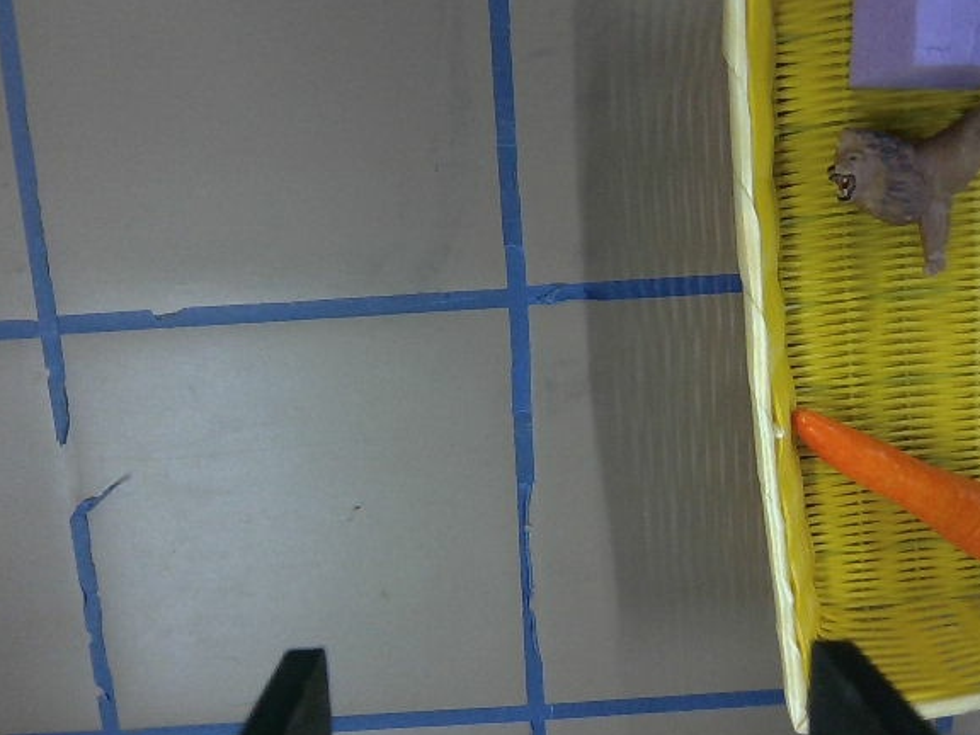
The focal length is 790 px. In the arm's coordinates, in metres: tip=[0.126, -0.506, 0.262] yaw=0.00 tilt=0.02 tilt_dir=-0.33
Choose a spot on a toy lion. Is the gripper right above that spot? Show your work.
Toy lion: pixel (904, 181)
Where the gripper would land: (522, 433)
Error right in the image ≈ 0.176 m
Error up in the image ≈ 0.121 m
Image right, in the arm's axes = (cos(yaw), sin(yaw)) = (cos(0.00), sin(0.00)) = (1.000, 0.000)
Image up, in the arm's axes = (-sin(yaw), cos(yaw)) = (0.000, 1.000)
Move = error right × image right + error up × image up = 0.176 × (1.000, 0.000) + 0.121 × (0.000, 1.000) = (0.176, 0.121) m
Goal = tip + move = (0.126, -0.506) + (0.176, 0.121) = (0.302, -0.385) m
Length of the move = √(0.176² + 0.121²) = 0.214 m
Lined up (within 0.02 m)? 0.214 ≥ 0.02, so no
